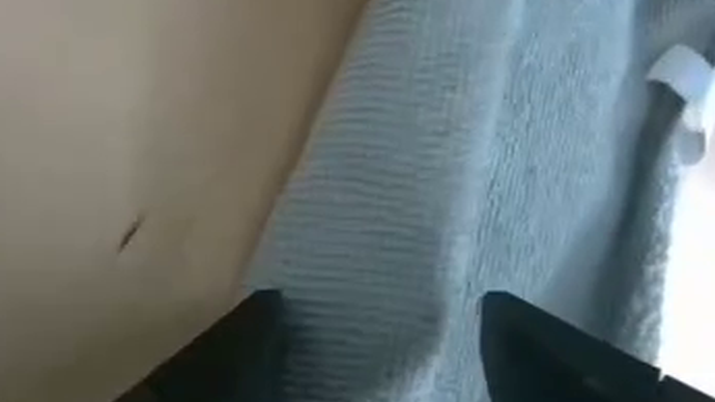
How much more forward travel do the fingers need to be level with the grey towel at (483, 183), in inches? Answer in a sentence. Moving straight along its axis, the tool tip reaches the level of the grey towel after 1.7 inches.
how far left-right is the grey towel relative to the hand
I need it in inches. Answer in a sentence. Relative to the jaws, the side-to-side position of the grey towel is 0.9 inches to the right.
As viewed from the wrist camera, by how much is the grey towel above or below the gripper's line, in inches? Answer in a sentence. In the eye-in-hand camera, the up/down gap between the gripper's aim and the grey towel is 0.3 inches up.
